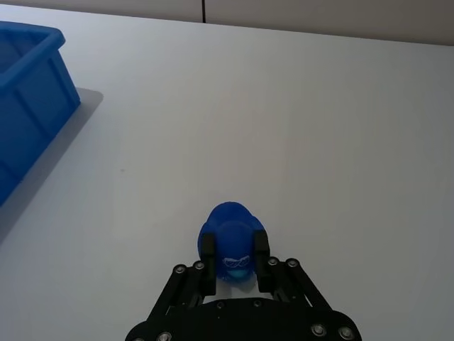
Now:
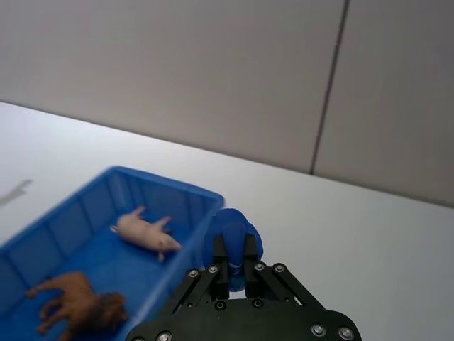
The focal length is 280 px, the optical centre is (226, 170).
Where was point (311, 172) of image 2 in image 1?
[203, 21]
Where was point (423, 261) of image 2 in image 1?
[317, 86]
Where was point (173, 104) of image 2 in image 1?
out of view
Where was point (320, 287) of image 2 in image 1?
[206, 126]
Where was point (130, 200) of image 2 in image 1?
out of view
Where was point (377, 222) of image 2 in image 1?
[273, 58]
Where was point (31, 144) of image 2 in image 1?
out of view
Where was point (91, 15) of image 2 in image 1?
out of view
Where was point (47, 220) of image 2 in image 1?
out of view
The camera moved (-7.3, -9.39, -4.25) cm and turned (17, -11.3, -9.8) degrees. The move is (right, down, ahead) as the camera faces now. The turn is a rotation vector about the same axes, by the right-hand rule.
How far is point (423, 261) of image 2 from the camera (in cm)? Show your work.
In image 1: (317, 86)
Lens distortion: small
Without the rotation = (317, 86) rotated by (-17, 11.3, 9.8) degrees = (385, 190)
Shift in y = 190 − 261 = -71 px
Pixels from centre = 190 − 170 = 20 px
Depth = (focal length × move down − pixels from centre × move ahead) / shift = (280 × (-9.39) − 20 × (-4.25)) / (-71) = (-2629.2 − (-85)) / (-71) = -2544.2 / (-71) = 35.8 cm
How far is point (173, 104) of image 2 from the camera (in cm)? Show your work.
In image 1: out of view, so can't triangulate
Depth ≈ 55.0 cm
